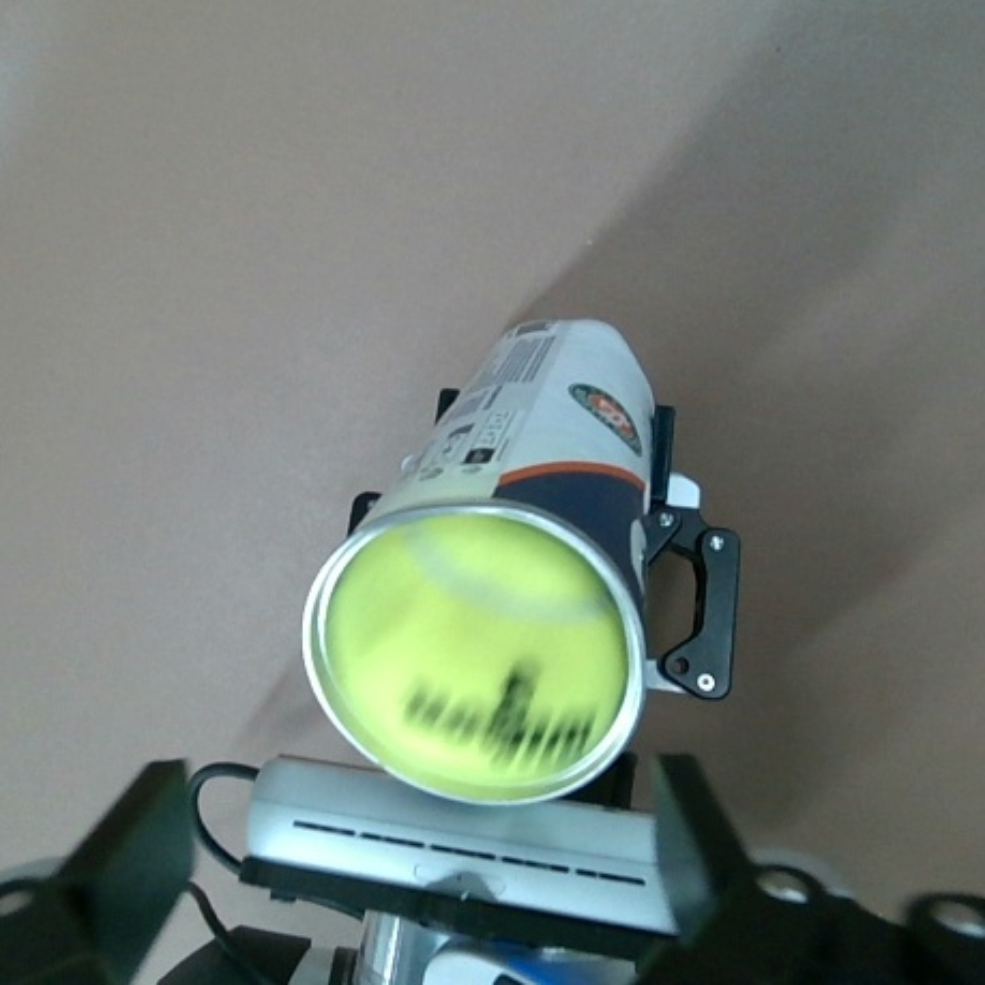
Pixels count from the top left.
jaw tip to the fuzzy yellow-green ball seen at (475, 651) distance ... 1.3 in
